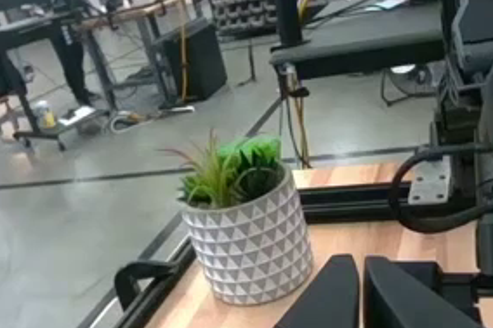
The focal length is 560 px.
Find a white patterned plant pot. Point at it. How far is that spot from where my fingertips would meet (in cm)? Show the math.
Where the fingertips would meet: pixel (360, 279), depth ≈ 11.0 cm
White patterned plant pot: pixel (252, 243), depth ≈ 60.1 cm
Ahead = object depth - fingertip depth = 60.1 - 11.0 = 49.1 cm
Right of the fingertips ≈ -6.9 cm
Down from the fingertips ≈ 4.7 cm
Straight-line distance = sqrt(ahead^2 + right^2 + down^2) = sqrt(49.1^2 + (-6.9)^2 + 4.7^2) = 49.8 cm
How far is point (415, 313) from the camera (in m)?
0.079
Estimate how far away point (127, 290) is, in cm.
68.7
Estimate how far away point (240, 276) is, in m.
0.618
